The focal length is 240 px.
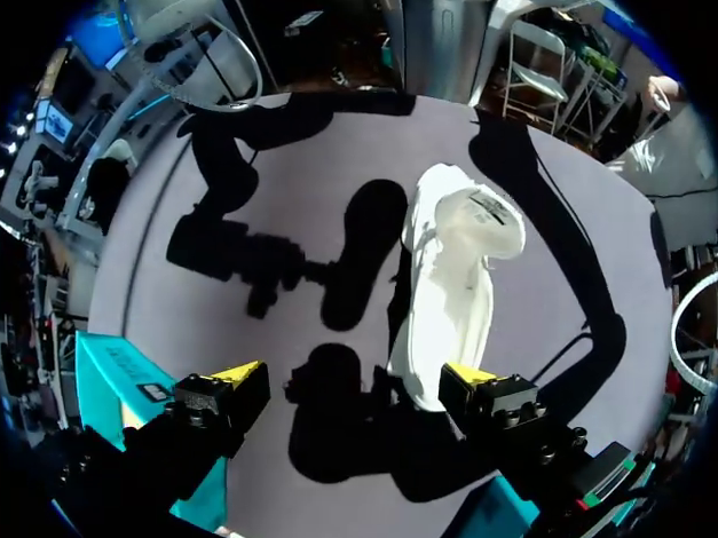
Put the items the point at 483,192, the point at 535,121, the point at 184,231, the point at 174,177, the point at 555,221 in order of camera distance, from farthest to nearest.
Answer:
1. the point at 535,121
2. the point at 174,177
3. the point at 184,231
4. the point at 555,221
5. the point at 483,192

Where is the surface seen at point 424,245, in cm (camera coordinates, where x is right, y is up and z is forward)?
(5.9, 2.1, 21.4)

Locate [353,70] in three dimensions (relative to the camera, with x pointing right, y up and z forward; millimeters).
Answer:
(-41, 1648, 1510)

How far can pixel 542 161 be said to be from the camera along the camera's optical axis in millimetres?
328

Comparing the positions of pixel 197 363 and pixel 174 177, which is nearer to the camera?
pixel 197 363

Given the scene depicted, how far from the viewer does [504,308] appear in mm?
278

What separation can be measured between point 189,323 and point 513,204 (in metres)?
0.558

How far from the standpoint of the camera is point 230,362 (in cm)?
30.3

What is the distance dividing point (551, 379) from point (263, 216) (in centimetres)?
50.3

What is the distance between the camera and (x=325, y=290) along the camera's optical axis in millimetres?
313

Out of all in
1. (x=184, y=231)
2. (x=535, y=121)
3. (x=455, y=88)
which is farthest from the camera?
(x=535, y=121)

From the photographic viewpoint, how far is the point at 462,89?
583 millimetres

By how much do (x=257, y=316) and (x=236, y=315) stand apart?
3.7 cm

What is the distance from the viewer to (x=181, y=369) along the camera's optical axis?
1.011 ft

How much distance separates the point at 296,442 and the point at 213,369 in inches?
6.57

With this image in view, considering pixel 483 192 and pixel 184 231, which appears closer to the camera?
pixel 483 192

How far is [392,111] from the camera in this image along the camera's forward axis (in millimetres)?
383

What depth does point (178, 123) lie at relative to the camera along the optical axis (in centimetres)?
50.5

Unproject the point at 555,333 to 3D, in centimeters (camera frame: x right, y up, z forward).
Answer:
(28.7, -9.2, 25.7)

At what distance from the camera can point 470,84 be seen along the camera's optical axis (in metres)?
0.565

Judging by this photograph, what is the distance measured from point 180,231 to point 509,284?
1.862 feet

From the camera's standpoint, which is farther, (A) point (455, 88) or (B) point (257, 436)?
(A) point (455, 88)

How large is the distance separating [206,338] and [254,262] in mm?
147
